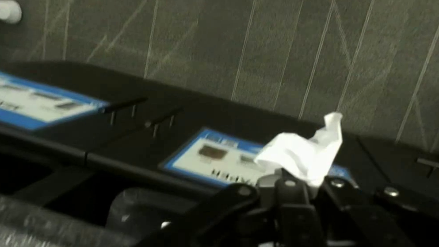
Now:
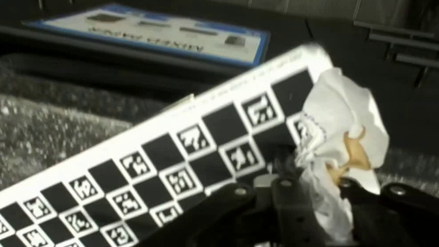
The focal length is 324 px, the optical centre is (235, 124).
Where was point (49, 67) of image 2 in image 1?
[174, 206]
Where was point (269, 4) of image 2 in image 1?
[319, 118]
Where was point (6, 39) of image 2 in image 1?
[144, 181]
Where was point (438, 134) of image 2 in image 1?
out of view
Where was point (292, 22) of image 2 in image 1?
[352, 148]
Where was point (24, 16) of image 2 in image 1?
[152, 152]
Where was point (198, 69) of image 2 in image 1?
hidden
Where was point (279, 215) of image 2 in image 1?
on the gripper
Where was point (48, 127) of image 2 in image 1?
out of view
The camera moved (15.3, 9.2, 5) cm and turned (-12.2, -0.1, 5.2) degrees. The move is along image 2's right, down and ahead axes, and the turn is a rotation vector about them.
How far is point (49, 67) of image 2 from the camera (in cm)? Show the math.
In image 1: (174, 206)
Lens distortion: small
Without the rotation = (174, 206) rotated by (12.2, 0.1, -5.2) degrees = (181, 140)
Parallax in x = 181 - 49 = 132 px
Pixels from centre = 181 - 235 = -54 px
Depth = (focal length · move right - pixels from centre · move ahead) / parallax = (324 · 15.3 - (-54) · 5) / 132 = (4957.2 - (-270)) / 132 = 5227.2 / 132 = 39.6 cm
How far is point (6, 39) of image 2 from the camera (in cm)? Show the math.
In image 1: (144, 181)
Lens distortion: small
Without the rotation = (144, 181) rotated by (12.2, 0.1, -5.2) degrees = (148, 119)
Parallax in x = 148 - 6 = 142 px
Pixels from centre = 148 - 235 = -87 px
Depth = (focal length · move right - pixels from centre · move ahead) / parallax = (324 · 15.3 - (-87) · 5) / 142 = (4957.2 - (-435)) / 142 = 5392.2 / 142 = 38.0 cm
